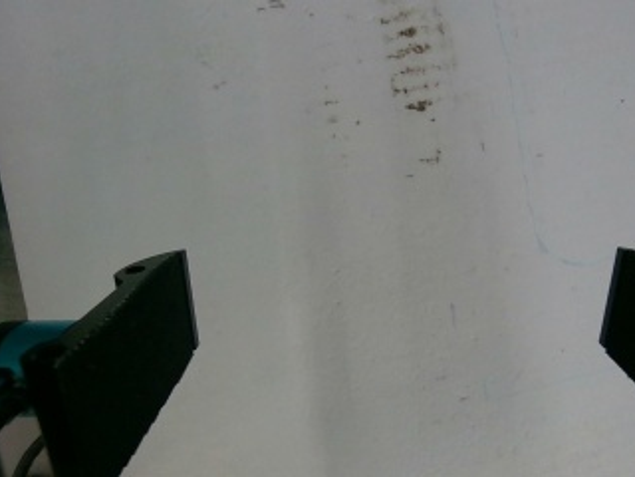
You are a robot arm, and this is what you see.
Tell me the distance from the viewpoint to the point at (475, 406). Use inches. about 10.4 inches
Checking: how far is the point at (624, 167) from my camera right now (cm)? about 27.1 centimeters
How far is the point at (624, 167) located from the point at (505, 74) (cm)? about 10.3 centimeters
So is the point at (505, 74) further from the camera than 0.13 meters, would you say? yep
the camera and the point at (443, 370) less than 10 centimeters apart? nope
